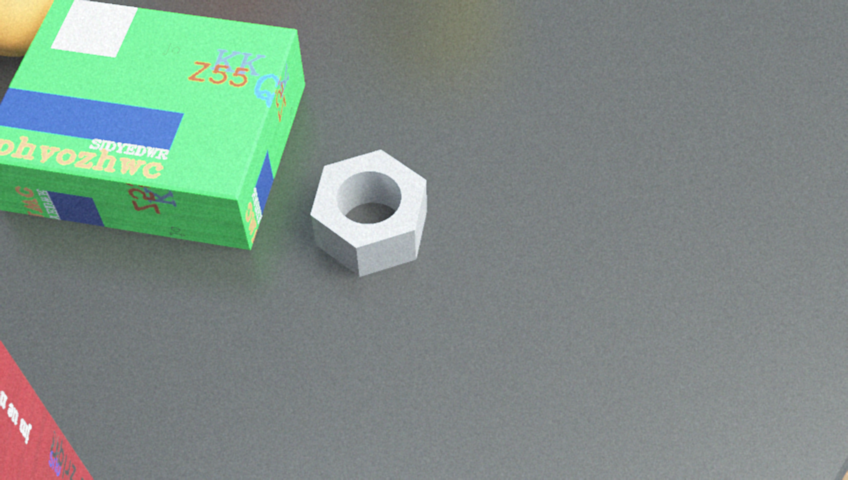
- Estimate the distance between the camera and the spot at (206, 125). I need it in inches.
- Approx. 13.9 inches.
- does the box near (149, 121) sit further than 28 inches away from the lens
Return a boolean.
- False
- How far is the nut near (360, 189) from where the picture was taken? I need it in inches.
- Approx. 14.3 inches.
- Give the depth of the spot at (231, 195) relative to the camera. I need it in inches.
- Approx. 13.3 inches.
